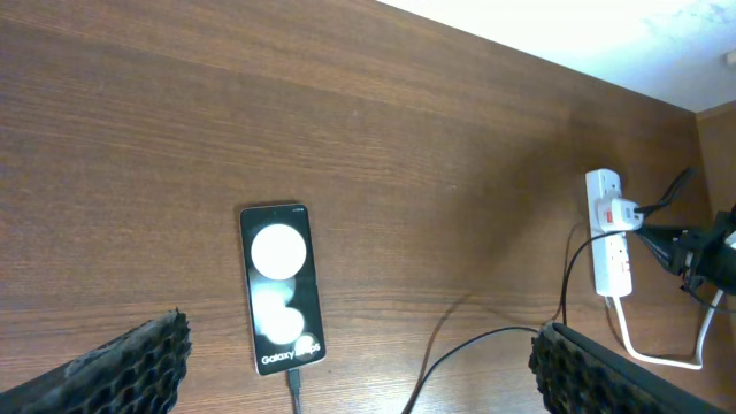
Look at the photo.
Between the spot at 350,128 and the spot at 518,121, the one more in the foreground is the spot at 350,128.
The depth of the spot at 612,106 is 0.712m.
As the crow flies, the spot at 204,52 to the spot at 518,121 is 0.456m.
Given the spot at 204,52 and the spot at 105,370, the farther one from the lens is the spot at 204,52.
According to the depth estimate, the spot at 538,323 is 0.536m from the camera.
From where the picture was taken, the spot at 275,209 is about 0.393m away.
